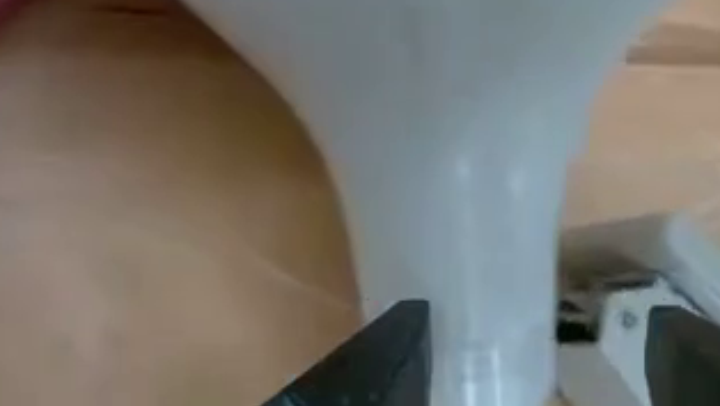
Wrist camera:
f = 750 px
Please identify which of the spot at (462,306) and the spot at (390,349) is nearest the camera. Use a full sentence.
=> In this photo, of the spot at (462,306) and the spot at (390,349), the one closer to the camera is the spot at (390,349).
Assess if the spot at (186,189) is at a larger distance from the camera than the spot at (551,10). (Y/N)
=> Y
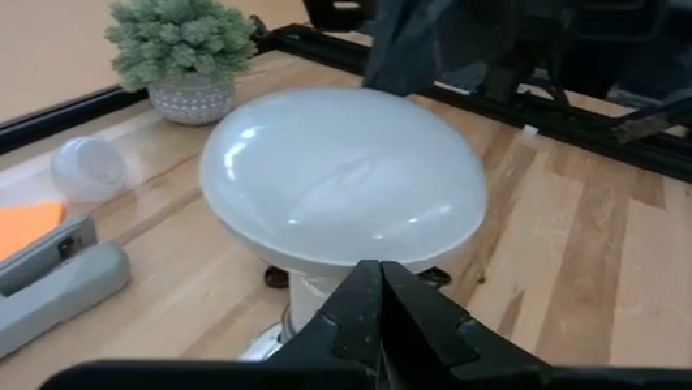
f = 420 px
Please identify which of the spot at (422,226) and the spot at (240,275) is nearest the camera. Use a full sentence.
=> In this photo, of the spot at (422,226) and the spot at (240,275), the one closer to the camera is the spot at (422,226).
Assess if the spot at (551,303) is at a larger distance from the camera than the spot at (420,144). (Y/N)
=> Y
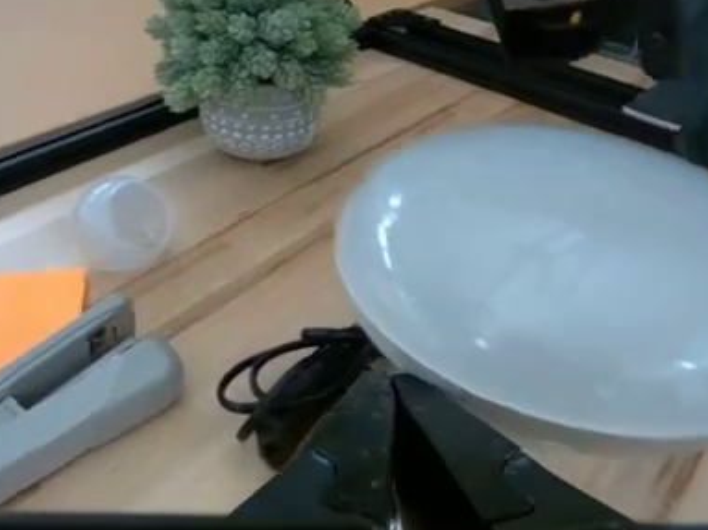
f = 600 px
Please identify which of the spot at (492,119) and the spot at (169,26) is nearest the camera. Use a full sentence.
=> In this photo, of the spot at (492,119) and the spot at (169,26), the one closer to the camera is the spot at (169,26).
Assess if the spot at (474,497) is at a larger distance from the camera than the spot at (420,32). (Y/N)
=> N
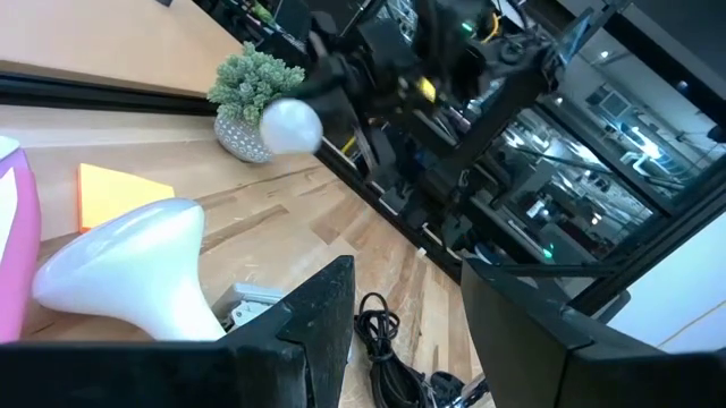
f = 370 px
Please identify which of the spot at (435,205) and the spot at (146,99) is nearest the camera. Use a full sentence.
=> In this photo, of the spot at (435,205) and the spot at (146,99), the one closer to the camera is the spot at (146,99).
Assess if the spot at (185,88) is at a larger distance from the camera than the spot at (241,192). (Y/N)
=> Y
